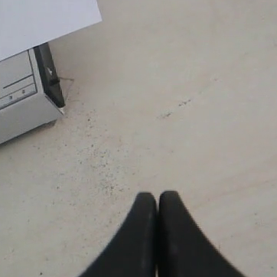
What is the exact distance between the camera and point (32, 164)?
0.287 metres

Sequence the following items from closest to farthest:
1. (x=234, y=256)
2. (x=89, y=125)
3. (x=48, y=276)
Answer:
(x=234, y=256) < (x=48, y=276) < (x=89, y=125)

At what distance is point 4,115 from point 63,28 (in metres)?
0.078

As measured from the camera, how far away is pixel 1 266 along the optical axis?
0.258 m

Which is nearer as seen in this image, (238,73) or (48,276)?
(48,276)

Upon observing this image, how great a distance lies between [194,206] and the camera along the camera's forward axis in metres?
0.234

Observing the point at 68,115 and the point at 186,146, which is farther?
the point at 68,115

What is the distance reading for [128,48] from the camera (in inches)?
12.17

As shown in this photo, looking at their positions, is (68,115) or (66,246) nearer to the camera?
(66,246)

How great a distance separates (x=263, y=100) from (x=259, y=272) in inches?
4.29

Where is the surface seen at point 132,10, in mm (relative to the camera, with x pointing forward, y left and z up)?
(327, 5, 112)

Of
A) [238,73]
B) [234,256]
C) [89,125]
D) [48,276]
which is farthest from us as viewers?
[89,125]

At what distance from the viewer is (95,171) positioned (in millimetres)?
267

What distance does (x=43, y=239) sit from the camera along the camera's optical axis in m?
0.257

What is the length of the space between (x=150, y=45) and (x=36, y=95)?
3.93 inches

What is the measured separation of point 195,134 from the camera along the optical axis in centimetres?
25.6

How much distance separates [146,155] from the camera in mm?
260

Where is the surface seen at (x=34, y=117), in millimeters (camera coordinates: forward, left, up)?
(282, 76, 16)

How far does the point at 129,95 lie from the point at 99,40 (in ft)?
0.224

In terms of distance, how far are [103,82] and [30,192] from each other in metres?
0.100

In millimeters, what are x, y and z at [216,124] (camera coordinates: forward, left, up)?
(254, -53, 10)

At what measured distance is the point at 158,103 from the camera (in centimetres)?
27.6

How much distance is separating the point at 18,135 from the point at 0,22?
0.097 meters
